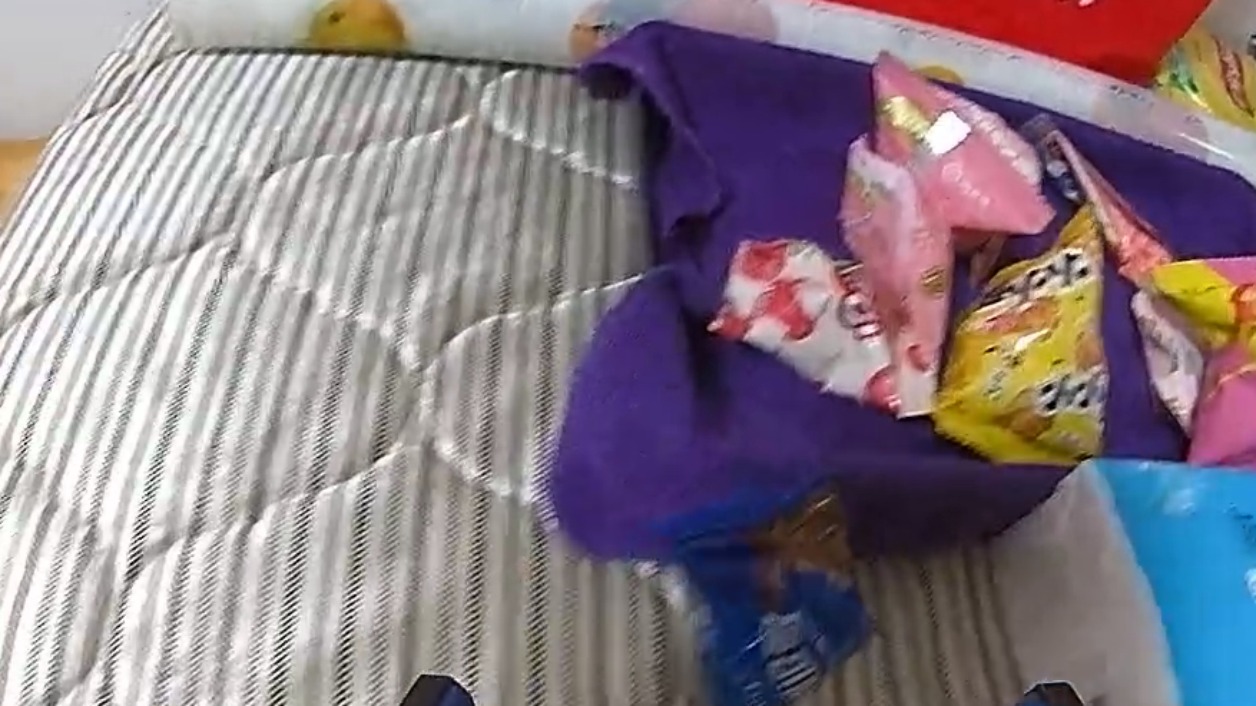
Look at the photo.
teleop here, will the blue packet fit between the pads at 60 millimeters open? Yes.
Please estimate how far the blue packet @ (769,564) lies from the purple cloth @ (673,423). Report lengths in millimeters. 42
